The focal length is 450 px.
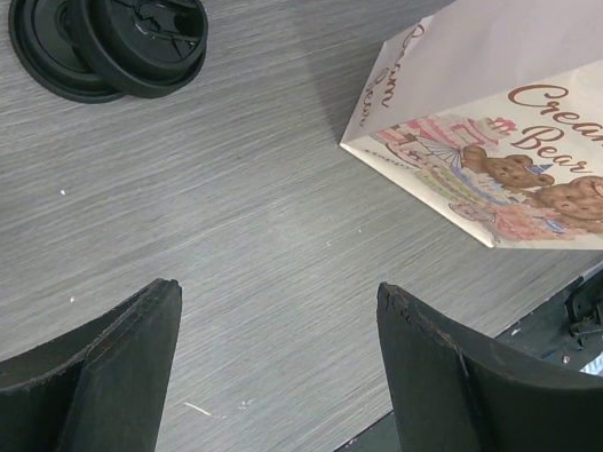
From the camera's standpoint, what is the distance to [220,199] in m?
0.347

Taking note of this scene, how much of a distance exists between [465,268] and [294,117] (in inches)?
9.37

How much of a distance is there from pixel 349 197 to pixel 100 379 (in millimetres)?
333

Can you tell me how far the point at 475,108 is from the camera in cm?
26.8

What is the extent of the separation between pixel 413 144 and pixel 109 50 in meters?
0.219

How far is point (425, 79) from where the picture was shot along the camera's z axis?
0.315m

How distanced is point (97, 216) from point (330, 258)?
0.624 feet

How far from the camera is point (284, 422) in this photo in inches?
14.73

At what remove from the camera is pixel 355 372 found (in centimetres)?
40.6

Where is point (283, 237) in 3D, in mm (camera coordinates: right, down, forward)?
(-15, 10, 372)

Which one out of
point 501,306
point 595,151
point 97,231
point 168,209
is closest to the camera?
point 595,151

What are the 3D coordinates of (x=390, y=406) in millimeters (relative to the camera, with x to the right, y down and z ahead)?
(85, 172, 425)

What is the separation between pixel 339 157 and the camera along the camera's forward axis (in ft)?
1.300

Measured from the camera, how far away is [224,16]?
34.7 centimetres

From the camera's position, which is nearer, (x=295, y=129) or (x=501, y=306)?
(x=295, y=129)

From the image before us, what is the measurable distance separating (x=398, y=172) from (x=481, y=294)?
0.576 feet

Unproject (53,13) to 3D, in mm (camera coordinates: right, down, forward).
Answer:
(-156, -133, 276)

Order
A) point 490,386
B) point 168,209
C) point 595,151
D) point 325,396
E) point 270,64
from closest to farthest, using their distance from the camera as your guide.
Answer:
point 490,386
point 595,151
point 168,209
point 270,64
point 325,396

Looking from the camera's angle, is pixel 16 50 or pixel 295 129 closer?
pixel 16 50

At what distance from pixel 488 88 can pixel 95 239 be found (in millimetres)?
268

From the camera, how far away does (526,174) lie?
0.313 metres

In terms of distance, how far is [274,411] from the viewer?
0.370 metres

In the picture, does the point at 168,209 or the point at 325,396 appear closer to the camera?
the point at 168,209
